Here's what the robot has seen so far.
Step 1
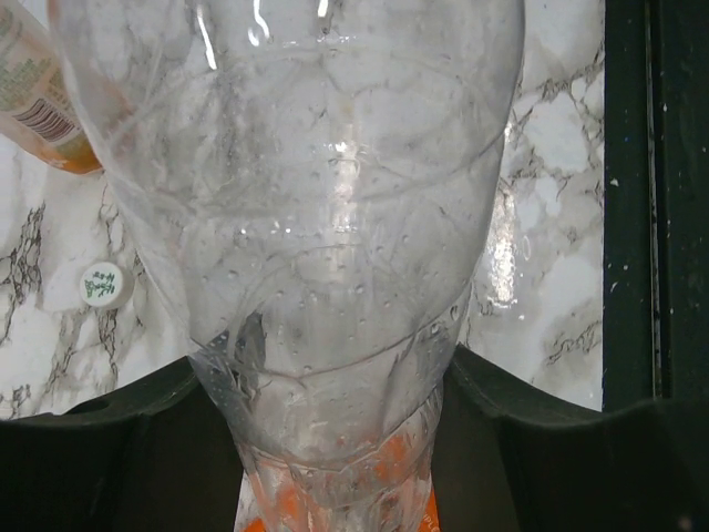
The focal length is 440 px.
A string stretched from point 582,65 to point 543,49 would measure 2.9 cm.
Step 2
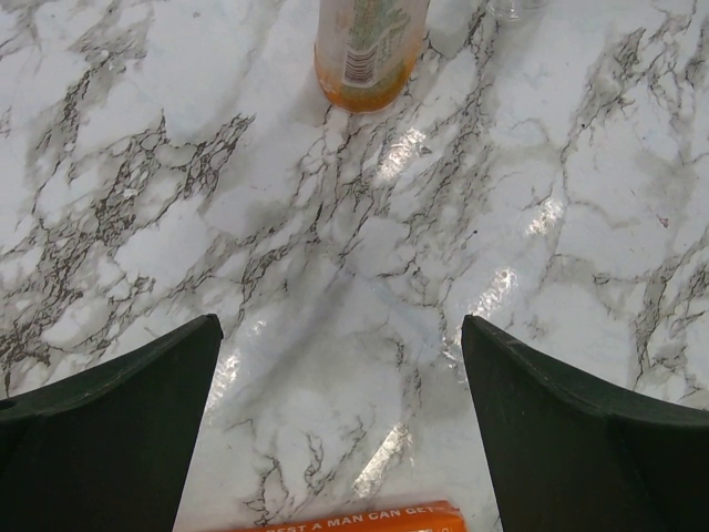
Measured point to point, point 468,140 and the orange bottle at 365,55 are 11.1 cm apart.
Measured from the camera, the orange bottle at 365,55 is 22.2 cm away.
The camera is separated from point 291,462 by 26.0 cm.
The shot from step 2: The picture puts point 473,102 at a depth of 30.8 cm.
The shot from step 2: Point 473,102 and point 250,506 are 30.2 cm apart.
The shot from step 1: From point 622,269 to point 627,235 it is 2.3 cm.
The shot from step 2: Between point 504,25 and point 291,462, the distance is 33.9 cm.
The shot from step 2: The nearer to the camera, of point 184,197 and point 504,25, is point 184,197.
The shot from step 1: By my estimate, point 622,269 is 27.0 cm from the camera.
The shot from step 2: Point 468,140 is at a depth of 30.3 cm.
